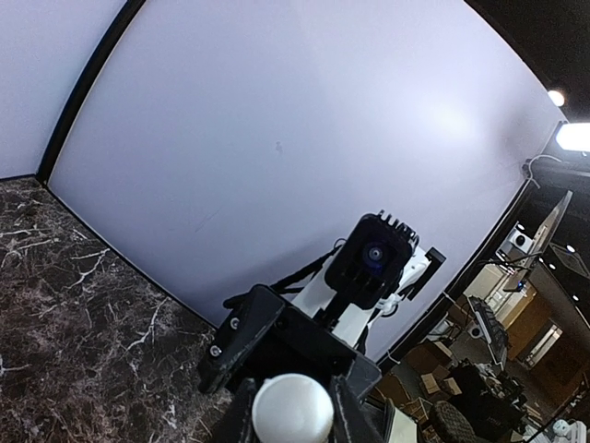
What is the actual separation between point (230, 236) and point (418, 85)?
20.49 inches

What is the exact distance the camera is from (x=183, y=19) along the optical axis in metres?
0.591

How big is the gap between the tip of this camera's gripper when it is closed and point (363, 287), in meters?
0.102

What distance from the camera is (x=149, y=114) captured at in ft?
2.108

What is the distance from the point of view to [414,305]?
2.247 ft

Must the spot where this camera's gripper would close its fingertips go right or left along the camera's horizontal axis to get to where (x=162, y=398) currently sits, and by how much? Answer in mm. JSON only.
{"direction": "left", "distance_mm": 196}

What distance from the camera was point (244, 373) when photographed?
7.21 inches

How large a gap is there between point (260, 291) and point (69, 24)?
69.6cm

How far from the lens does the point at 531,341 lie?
3839 mm

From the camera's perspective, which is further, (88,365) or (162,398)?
(162,398)

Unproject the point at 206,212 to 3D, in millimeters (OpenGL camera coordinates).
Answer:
(-178, 22, -678)

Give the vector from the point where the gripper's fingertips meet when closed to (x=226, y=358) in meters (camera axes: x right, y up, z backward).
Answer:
(-0.028, -0.002, -0.029)

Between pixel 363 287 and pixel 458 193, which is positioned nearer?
pixel 363 287

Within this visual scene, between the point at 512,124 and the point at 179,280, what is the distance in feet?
2.849

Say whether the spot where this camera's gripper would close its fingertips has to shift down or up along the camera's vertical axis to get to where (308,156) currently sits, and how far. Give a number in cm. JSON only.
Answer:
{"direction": "up", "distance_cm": 18.9}

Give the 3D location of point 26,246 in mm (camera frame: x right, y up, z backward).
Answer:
(-484, -45, -447)

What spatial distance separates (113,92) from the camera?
637mm

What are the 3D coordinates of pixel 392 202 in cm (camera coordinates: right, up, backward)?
(22.1, 4.2, -64.2)

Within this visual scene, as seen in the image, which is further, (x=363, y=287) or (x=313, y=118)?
(x=313, y=118)

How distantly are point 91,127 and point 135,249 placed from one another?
0.325 meters

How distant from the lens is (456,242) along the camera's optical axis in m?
0.649

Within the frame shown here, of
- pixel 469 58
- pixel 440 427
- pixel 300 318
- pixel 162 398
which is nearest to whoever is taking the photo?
pixel 300 318

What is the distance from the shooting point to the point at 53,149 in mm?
657

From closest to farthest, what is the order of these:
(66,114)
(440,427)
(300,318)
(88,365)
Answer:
(300,318) → (88,365) → (66,114) → (440,427)

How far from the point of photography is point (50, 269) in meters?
0.459

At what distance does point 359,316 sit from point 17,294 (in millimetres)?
499

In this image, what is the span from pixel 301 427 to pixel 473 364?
3939 millimetres
